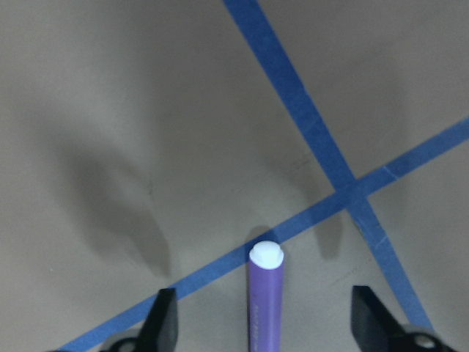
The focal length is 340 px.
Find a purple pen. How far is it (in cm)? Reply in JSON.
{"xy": [266, 254], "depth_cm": 14.9}
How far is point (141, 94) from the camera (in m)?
0.127
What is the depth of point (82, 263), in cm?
15.5
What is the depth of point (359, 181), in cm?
14.9
